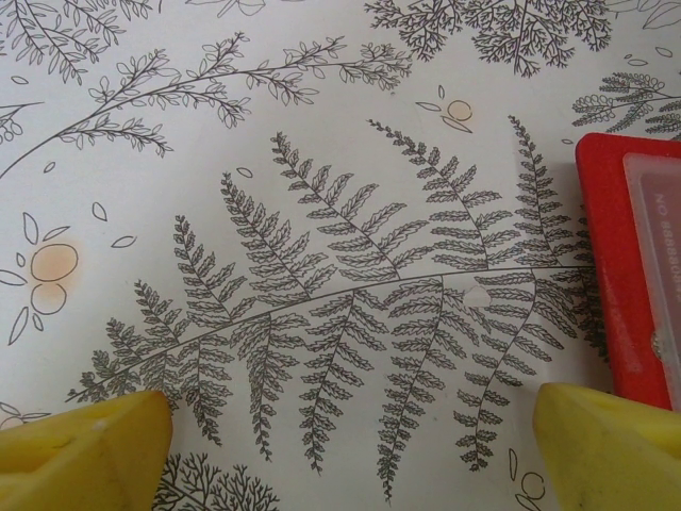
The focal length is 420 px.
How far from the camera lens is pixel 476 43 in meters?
0.135

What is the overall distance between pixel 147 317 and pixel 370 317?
6.0cm

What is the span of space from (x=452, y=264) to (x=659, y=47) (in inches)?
4.08

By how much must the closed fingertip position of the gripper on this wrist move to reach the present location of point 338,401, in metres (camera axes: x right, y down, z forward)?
(-0.003, 0.003, 0.011)

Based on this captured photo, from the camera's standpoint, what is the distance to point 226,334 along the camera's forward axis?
0.109 m

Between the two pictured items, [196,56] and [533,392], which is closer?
[533,392]

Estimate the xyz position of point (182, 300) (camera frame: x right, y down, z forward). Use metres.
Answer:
(-0.044, 0.012, 0.112)

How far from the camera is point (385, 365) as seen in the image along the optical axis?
10.7cm

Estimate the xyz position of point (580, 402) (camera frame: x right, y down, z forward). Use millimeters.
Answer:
(45, 28, 79)

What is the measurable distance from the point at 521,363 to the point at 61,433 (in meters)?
0.102

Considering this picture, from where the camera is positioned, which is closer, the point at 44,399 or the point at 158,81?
the point at 44,399

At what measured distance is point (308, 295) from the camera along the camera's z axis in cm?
11.2

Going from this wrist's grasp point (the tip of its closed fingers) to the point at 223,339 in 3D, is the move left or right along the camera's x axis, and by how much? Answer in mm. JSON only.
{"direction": "left", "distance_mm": 33}

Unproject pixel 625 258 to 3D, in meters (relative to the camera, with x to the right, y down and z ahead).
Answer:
(0.070, 0.000, 0.102)

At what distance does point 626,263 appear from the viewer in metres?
0.101

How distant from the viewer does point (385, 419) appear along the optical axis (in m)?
0.104

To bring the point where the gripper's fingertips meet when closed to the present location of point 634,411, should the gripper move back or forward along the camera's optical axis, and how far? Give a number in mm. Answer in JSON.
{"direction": "back", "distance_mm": 19}

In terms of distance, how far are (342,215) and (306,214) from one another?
1.0 cm

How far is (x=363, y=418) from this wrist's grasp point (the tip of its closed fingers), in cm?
1.2

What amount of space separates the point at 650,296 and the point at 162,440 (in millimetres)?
119

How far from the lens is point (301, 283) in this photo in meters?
0.113

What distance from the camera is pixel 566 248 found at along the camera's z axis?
0.381 ft

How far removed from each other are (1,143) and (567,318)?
6.76 inches

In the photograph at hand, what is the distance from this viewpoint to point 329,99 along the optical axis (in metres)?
0.129

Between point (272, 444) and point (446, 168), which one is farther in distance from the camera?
point (446, 168)
